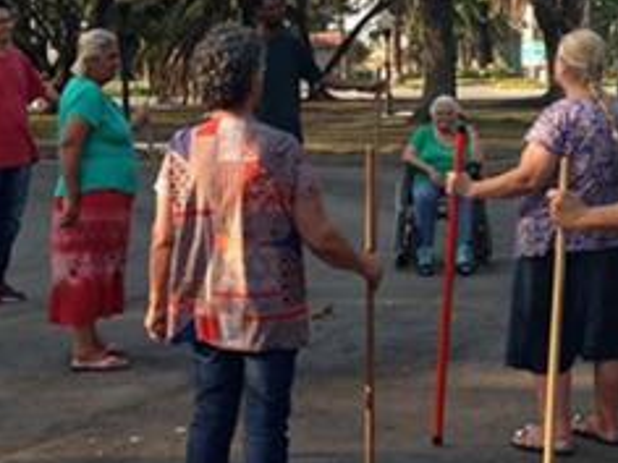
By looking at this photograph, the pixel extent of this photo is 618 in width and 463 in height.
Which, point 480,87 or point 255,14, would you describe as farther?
point 480,87

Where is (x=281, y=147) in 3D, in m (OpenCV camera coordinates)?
(-0.09, -0.27, 4.52)

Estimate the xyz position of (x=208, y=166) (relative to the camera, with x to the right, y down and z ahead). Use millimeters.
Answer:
(-318, -207, 4513)

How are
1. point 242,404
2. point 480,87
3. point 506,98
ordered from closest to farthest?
1. point 242,404
2. point 506,98
3. point 480,87

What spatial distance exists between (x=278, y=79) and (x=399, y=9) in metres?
48.7

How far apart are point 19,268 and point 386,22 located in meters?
37.3

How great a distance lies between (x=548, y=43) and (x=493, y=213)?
2962 cm

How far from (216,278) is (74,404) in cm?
267

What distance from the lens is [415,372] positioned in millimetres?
7514

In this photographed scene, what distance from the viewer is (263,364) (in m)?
4.55

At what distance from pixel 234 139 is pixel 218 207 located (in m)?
0.22

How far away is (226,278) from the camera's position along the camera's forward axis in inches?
178

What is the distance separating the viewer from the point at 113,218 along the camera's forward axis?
7595 millimetres

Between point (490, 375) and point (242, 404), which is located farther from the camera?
point (490, 375)

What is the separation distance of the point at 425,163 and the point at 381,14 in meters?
40.3

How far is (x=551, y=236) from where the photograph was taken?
583cm

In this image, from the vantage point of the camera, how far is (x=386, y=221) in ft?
48.5

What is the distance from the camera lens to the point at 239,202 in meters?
4.48

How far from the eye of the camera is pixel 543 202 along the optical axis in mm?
5778

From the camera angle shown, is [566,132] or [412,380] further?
[412,380]

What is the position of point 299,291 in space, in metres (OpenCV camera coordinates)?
(-0.03, 0.19, 4.60)

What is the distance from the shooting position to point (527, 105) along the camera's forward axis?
45.0m

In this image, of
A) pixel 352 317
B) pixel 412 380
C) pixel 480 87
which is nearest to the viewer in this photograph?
pixel 412 380
